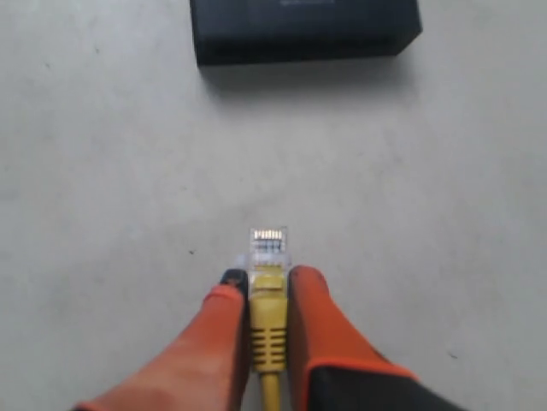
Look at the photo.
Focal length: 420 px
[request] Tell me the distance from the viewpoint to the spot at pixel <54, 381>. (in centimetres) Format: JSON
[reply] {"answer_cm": 14.7}
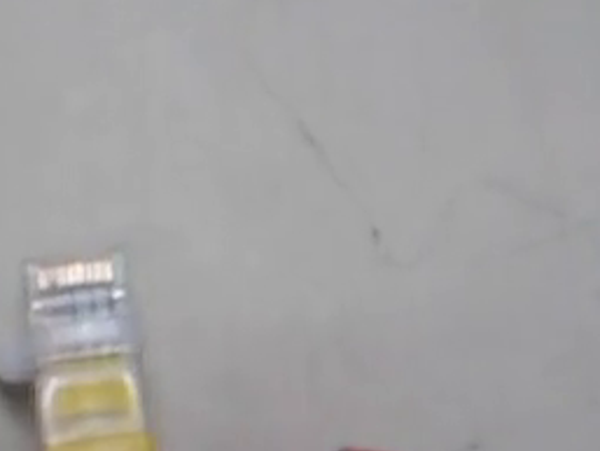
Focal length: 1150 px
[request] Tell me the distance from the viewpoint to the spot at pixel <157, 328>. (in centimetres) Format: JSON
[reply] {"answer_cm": 13.3}
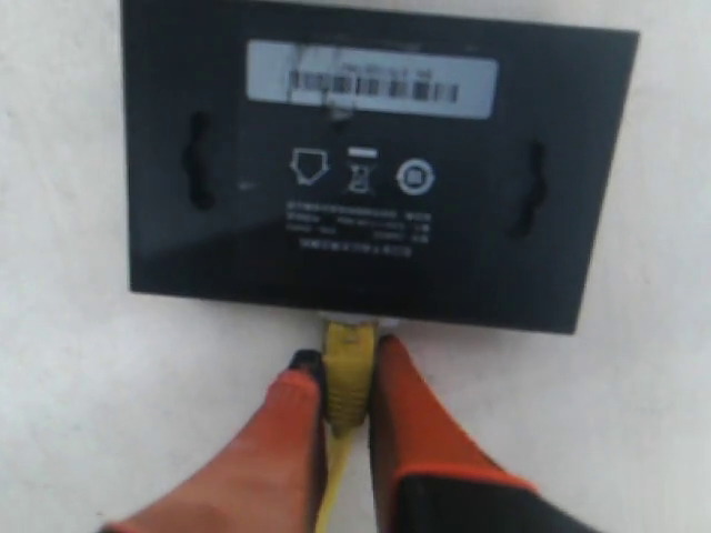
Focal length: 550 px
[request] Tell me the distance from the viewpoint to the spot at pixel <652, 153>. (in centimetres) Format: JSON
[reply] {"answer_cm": 12.7}
